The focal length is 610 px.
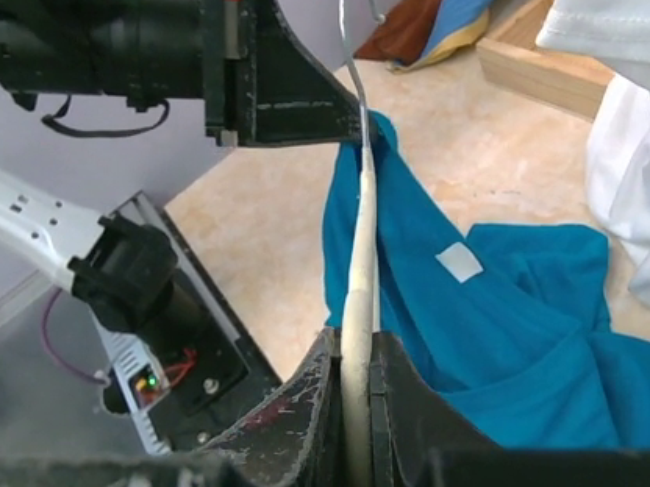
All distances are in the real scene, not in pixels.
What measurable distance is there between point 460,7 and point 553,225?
362 mm

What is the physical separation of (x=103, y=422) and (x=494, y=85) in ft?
1.82

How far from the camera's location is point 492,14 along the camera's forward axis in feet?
2.55

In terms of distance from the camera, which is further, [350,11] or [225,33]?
[350,11]

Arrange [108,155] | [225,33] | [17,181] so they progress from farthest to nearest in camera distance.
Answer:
1. [108,155]
2. [17,181]
3. [225,33]

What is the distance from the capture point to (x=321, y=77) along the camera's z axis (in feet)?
1.16

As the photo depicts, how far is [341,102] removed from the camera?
365 mm

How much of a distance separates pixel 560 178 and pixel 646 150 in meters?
0.11

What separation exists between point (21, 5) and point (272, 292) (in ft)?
1.28

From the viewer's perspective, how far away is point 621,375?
15.22 inches

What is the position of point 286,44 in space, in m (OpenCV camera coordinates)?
(-0.020, -0.109, 0.340)

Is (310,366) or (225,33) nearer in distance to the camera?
(310,366)

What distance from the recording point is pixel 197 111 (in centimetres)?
87.6

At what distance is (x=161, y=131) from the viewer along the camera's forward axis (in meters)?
0.86

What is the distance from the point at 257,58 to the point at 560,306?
28.9 cm

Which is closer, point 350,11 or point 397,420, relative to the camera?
point 397,420

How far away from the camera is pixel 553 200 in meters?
0.55

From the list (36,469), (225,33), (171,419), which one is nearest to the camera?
(36,469)

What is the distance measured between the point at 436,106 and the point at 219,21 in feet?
1.47

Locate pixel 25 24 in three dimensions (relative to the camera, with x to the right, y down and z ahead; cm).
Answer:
(-14.3, -10.5, 30.8)

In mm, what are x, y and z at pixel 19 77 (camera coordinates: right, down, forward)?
(-155, -85, 326)

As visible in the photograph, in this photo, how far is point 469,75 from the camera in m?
0.73

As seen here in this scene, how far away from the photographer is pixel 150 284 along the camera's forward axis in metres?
0.55
